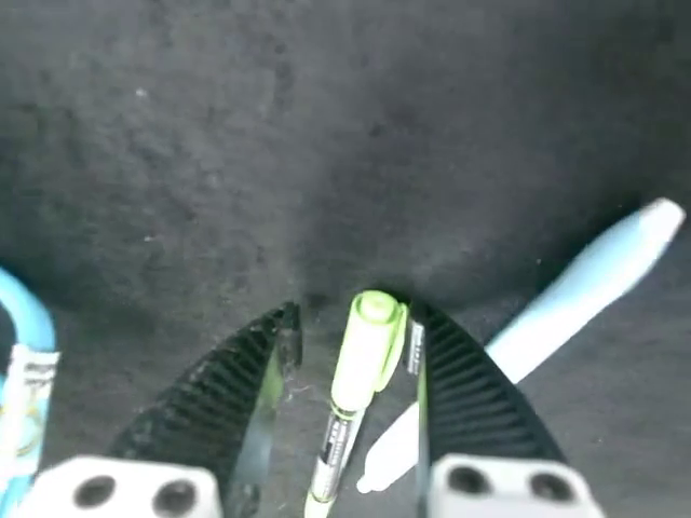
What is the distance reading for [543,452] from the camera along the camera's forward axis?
0.08 meters

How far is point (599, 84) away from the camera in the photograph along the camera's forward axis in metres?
0.09

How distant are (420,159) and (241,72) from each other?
38 mm

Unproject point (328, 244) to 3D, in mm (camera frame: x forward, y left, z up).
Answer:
(116, 2, 3)

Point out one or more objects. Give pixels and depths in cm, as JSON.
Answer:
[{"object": "light-blue pen", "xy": [584, 297], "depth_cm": 11.3}]

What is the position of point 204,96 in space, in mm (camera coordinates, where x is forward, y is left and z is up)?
(92, 25, 30)

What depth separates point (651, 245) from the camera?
0.10 metres

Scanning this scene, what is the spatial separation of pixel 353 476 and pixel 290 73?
0.550ft

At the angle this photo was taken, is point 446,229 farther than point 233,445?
Yes

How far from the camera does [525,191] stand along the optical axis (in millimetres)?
103

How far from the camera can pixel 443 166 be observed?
0.10 metres

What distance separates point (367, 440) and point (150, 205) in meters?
0.12

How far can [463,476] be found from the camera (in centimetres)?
7.8

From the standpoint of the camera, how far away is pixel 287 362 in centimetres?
12.4

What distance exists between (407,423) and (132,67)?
132 mm

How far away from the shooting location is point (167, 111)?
9.5cm

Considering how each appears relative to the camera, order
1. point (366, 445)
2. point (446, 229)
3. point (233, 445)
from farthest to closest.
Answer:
point (366, 445) → point (446, 229) → point (233, 445)

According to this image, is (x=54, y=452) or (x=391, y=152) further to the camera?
(x=54, y=452)
